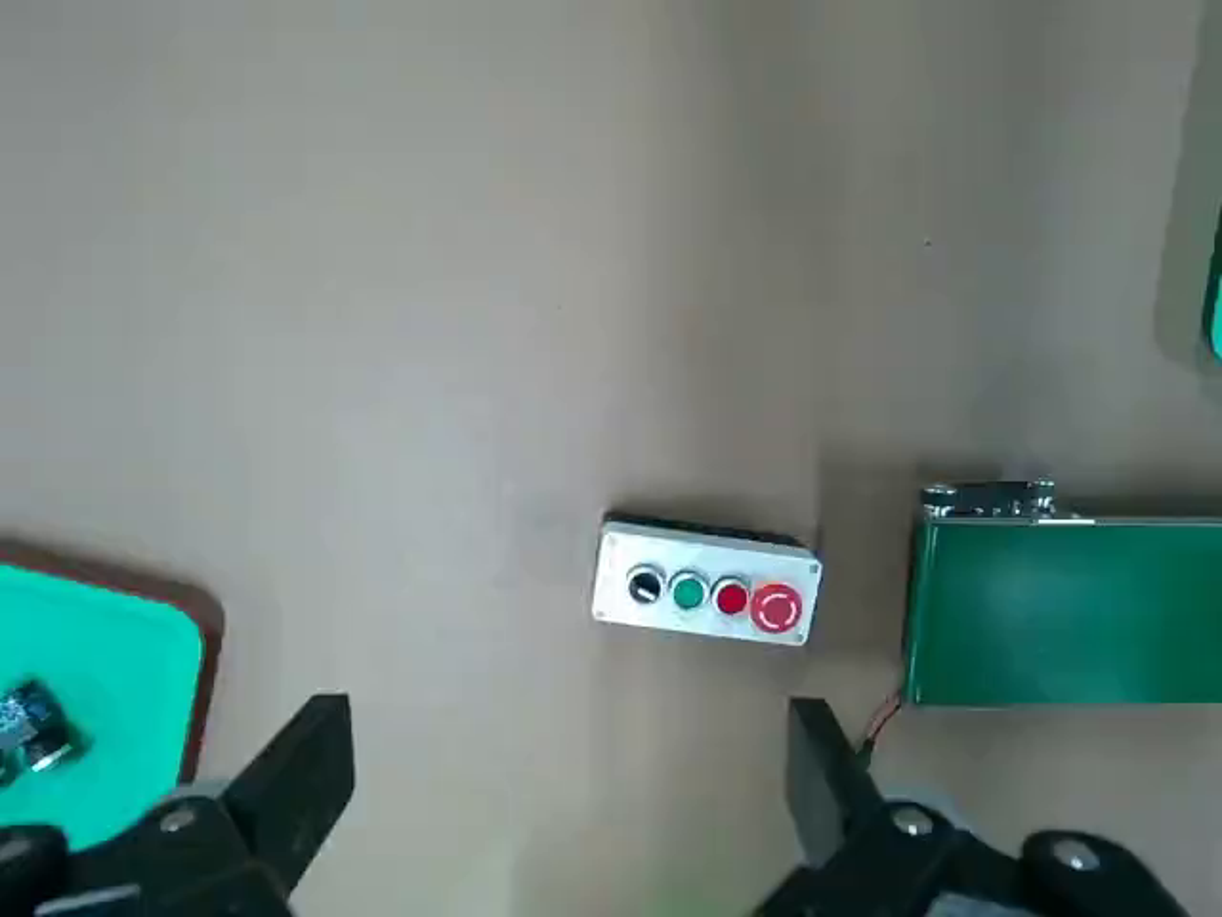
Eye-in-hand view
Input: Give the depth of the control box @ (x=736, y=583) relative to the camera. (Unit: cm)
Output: Depth: 56.1 centimetres.
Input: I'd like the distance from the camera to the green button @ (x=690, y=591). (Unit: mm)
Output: Approximately 558 millimetres.
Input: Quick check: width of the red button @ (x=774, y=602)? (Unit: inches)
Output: 1.5 inches or so.
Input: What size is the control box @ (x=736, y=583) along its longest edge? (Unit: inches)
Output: 6.7 inches or so.
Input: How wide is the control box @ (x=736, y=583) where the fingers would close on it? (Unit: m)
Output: Best guess: 0.081 metres.
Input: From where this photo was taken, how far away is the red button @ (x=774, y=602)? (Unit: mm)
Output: The camera is 554 millimetres from the red button @ (x=774, y=602).
